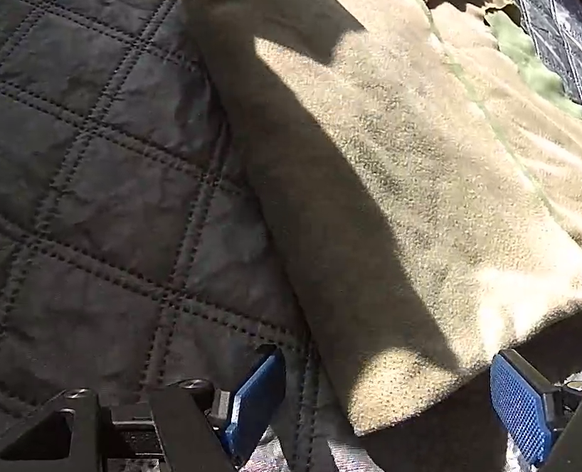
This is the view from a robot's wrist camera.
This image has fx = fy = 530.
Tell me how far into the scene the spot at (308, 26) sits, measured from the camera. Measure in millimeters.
215 millimeters
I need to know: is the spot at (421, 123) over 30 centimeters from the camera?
no
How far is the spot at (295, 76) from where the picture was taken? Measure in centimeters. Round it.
20 centimeters
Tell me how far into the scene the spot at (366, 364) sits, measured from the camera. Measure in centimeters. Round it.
16 centimeters
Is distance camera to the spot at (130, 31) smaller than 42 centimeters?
yes
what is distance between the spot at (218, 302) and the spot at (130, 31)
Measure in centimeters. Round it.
13 centimeters
